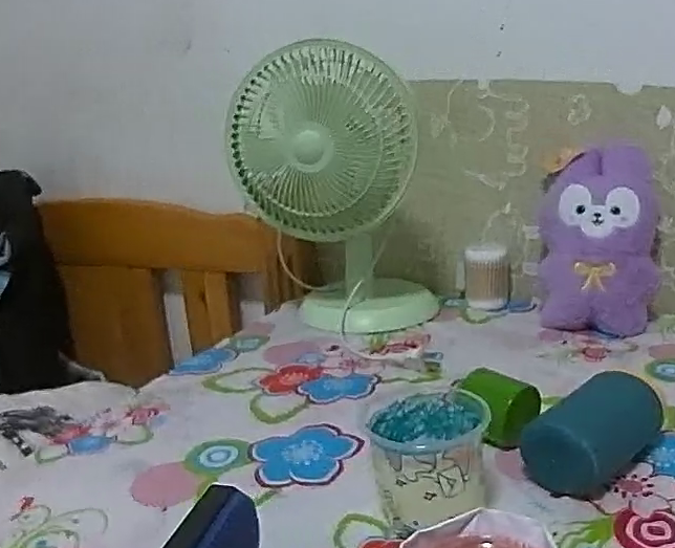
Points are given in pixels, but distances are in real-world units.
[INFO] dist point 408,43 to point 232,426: 54.2 cm
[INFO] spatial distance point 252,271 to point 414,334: 32.7 cm
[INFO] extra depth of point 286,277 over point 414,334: 20.5 cm
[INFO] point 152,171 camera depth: 105.1 cm
